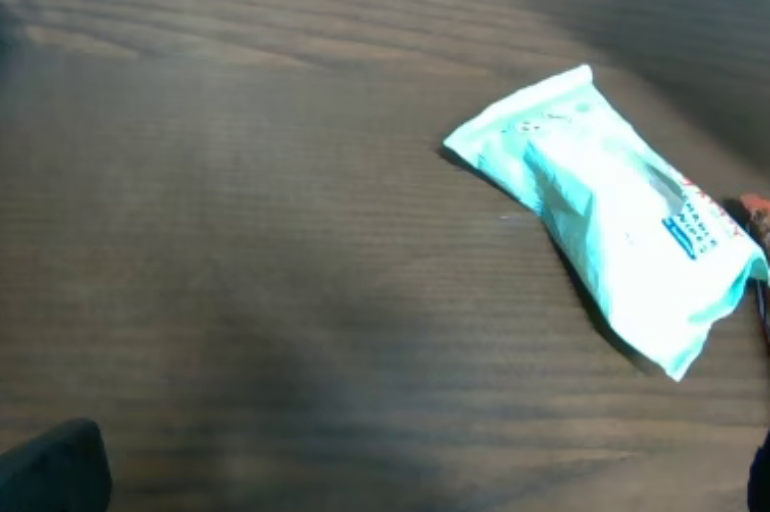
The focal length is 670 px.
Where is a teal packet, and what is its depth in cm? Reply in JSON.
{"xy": [668, 258], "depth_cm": 22.9}
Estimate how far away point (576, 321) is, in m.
0.244
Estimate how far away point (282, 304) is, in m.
0.224
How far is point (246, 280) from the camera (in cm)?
22.6
